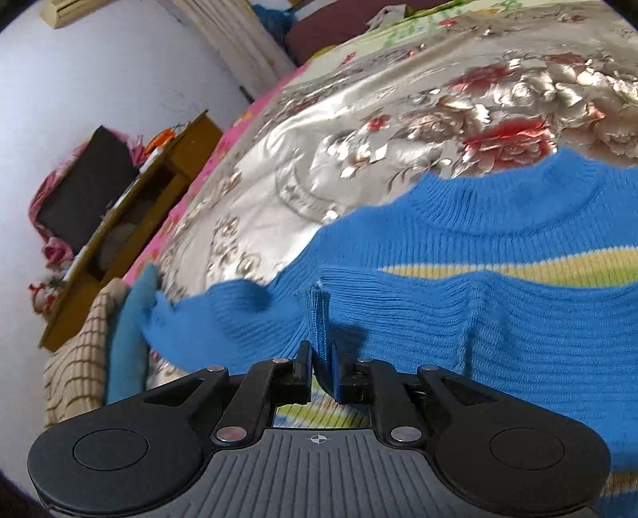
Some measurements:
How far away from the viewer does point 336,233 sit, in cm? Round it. From where the picture was taken, point 336,233 is about 25 cm away.
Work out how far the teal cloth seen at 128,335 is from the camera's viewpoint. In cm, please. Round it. The teal cloth seen at 128,335 lies at roughly 38 cm from the camera.
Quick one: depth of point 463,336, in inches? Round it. From the lens, point 463,336 is about 5 in away.
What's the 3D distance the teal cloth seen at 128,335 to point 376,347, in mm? From the teal cloth seen at 128,335 to point 376,347 it is 390 mm.
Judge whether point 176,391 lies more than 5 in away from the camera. no
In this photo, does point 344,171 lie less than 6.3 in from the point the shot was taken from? no
